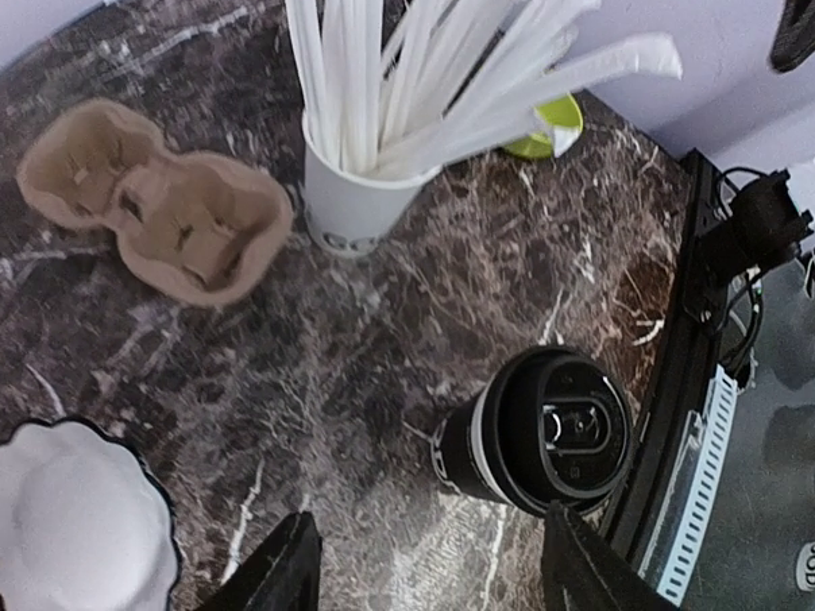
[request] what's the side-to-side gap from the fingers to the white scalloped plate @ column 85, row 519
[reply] Left by 20.4 cm
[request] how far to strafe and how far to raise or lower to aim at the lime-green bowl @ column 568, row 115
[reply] Right by 14.7 cm, up by 7.3 cm
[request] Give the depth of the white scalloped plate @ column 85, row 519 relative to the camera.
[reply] 20.3 cm
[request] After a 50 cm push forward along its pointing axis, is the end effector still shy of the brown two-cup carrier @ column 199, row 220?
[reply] No
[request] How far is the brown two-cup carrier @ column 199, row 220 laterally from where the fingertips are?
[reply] Left by 16.7 cm
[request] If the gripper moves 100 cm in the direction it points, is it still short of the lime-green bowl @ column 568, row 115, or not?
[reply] No
